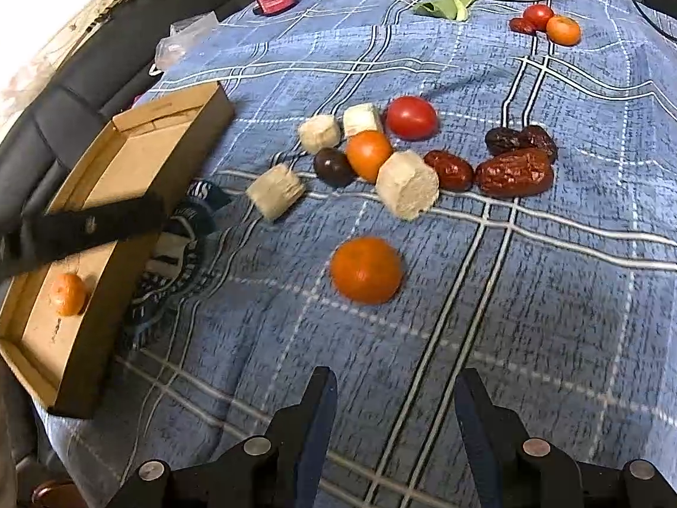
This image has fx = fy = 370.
Q1. Width of the orange at column 367, row 264 please. A rough figure will do.
A1. approx. 0.04m

Q2. Which is nearest the camera out of the red tomato at column 413, row 120 and the orange at column 367, row 264?
A2. the orange

Q3. The blue checked cloth or the dark round fruit at column 331, row 165, which one's closer?
A3. the blue checked cloth

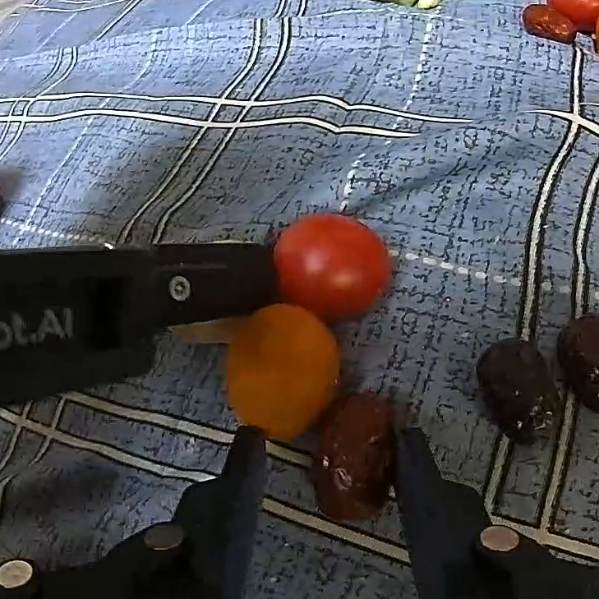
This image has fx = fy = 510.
Q4. Which is nearest the camera out of the red date at column 544, row 22 and the orange at column 283, row 364?
A4. the orange

